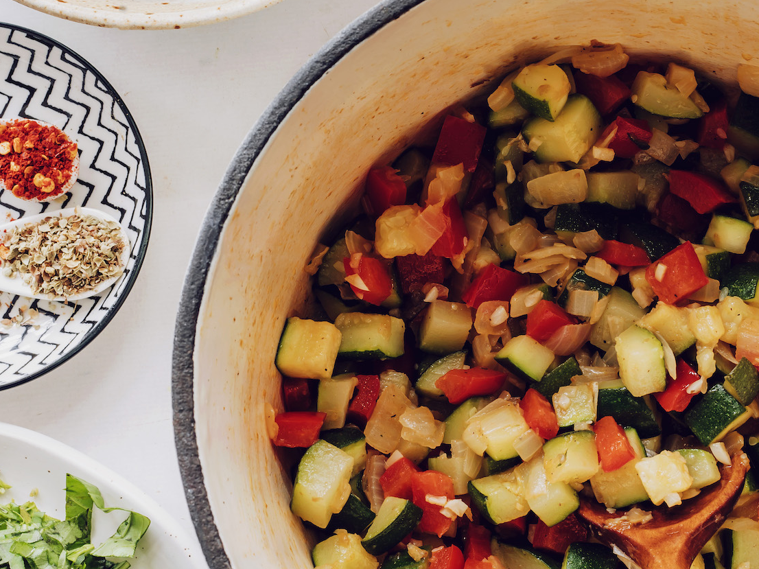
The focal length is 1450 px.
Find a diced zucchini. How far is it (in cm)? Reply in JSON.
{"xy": [322, 483], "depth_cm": 44.6}
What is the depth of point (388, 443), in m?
0.465
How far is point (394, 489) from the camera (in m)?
0.458
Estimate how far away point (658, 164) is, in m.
0.471
